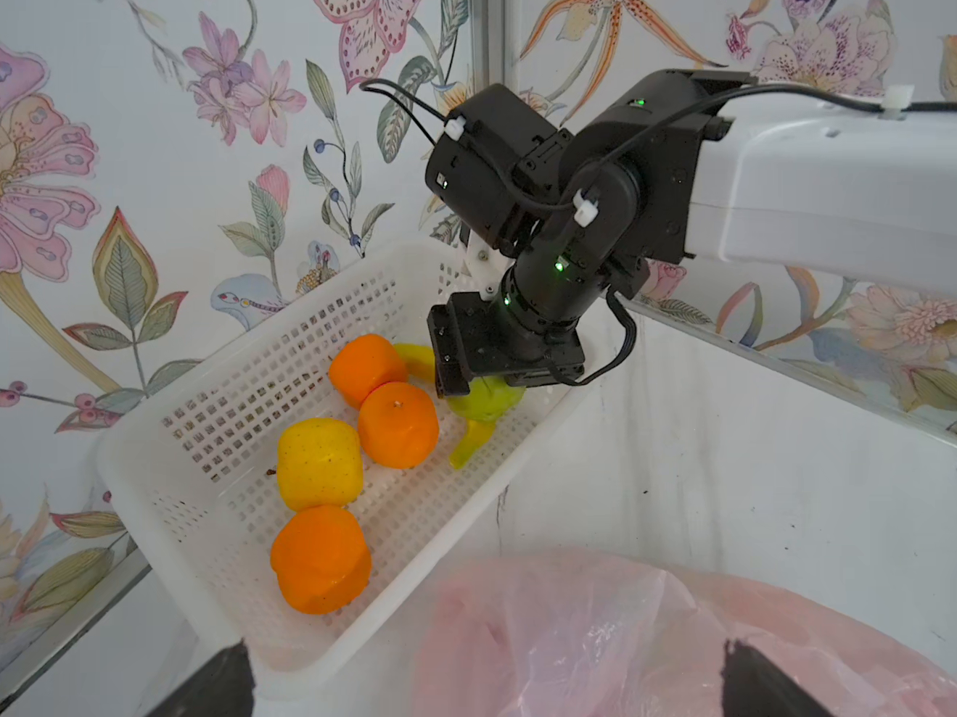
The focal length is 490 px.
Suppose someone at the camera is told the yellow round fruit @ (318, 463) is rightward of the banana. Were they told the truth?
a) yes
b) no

b

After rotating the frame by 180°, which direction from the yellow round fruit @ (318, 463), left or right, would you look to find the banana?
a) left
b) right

a

